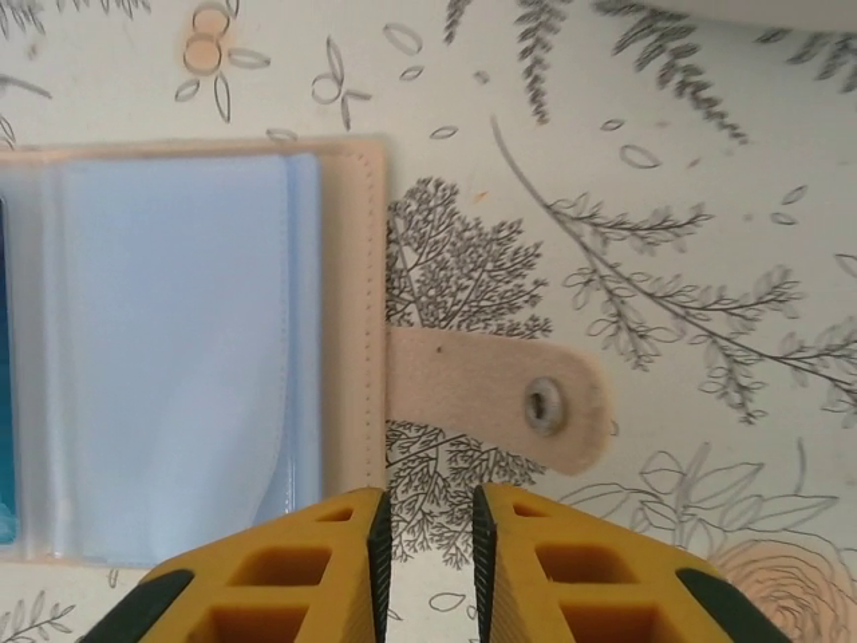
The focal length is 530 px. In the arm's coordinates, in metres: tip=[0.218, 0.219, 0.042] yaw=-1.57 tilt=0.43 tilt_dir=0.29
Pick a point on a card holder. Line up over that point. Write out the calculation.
Card holder: pixel (201, 348)
Where the gripper would land: (450, 460)
Gap right in the image ≈ -0.057 m
Gap up in the image ≈ 0.026 m
Image right, in the arm's axes = (cos(yaw), sin(yaw)) = (cos(-1.57), sin(-1.57)) = (0.001, -1.000)
Image up, in the arm's axes = (-sin(yaw), cos(yaw)) = (1.000, 0.001)
Move = gap right * image right + gap up * image up = -0.057 * (0.001, -1.000) + 0.026 * (1.000, 0.001) = (0.026, 0.057) m
Goal = tip + move = (0.218, 0.219) + (0.026, 0.057) = (0.244, 0.276) m
Length of the move = sqrt(0.026^2 + 0.057^2) = 0.063 m
Lined up to begin with (within 0.02 m)? 0.063 >= 0.02, so no
